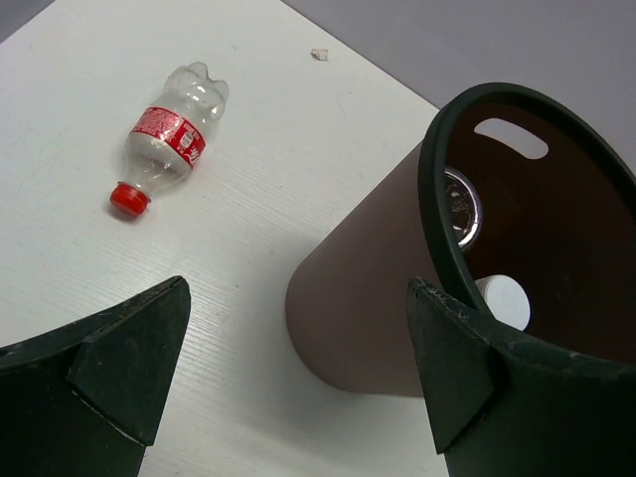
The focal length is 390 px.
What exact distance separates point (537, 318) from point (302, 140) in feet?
1.029

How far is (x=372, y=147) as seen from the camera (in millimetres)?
518

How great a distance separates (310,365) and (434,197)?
0.787ft

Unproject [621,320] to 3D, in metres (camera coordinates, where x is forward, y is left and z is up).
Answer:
(0.248, -0.200, -0.050)

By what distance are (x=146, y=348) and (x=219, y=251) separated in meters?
0.276

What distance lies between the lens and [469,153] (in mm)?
288

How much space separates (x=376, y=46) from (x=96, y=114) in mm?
386

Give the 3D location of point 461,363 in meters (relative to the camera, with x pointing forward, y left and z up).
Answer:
(0.095, -0.037, -0.030)

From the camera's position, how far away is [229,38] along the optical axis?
0.484 metres

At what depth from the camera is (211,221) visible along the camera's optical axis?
1.281 ft

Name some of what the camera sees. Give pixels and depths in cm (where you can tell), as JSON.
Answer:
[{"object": "red-labelled clear bottle", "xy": [166, 136]}, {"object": "white cap", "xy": [501, 298], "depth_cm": 19.4}]

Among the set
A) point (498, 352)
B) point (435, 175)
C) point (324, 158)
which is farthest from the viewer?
point (324, 158)

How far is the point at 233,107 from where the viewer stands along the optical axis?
0.450 m

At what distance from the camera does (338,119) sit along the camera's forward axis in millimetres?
511

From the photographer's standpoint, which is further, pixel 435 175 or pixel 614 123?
pixel 614 123

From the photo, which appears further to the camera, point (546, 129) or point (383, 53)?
point (383, 53)

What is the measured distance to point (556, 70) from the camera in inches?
19.83

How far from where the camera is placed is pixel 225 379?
34.4 centimetres
